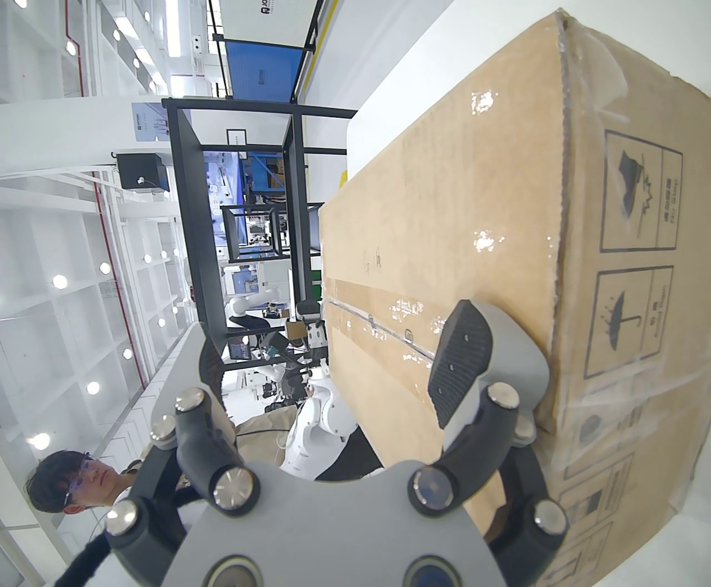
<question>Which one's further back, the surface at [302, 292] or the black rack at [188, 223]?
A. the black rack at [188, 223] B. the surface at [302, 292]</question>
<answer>B</answer>
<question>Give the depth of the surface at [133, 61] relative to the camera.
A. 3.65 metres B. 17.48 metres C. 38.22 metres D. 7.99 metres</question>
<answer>A</answer>
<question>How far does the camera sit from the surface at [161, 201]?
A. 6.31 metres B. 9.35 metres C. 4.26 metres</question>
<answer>C</answer>
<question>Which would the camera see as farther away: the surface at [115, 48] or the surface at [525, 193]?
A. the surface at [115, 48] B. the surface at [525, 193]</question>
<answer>A</answer>
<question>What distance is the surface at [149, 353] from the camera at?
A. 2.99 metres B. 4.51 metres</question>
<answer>B</answer>
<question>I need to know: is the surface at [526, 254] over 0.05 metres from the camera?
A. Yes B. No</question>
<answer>A</answer>
